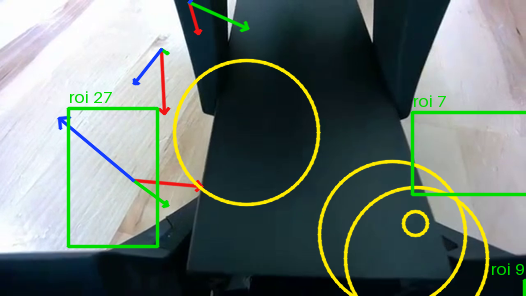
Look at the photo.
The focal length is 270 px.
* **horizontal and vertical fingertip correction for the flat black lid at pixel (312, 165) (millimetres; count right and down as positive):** [2, -28]
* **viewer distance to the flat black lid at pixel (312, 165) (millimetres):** 69
